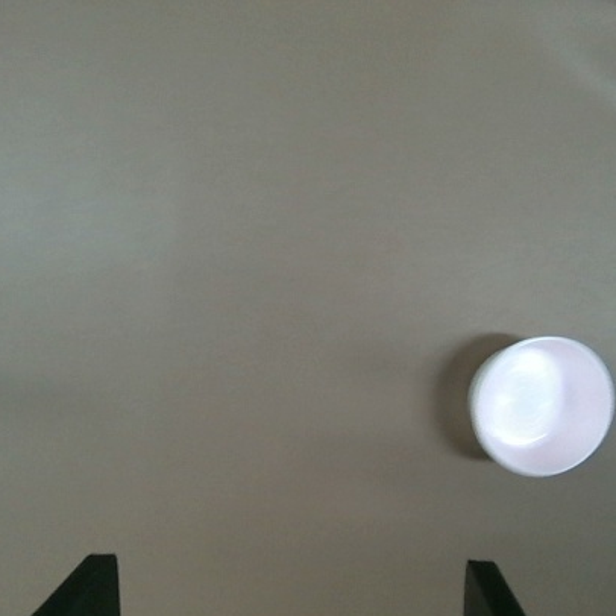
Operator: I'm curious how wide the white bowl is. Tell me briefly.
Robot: The white bowl: about 4.9 in.
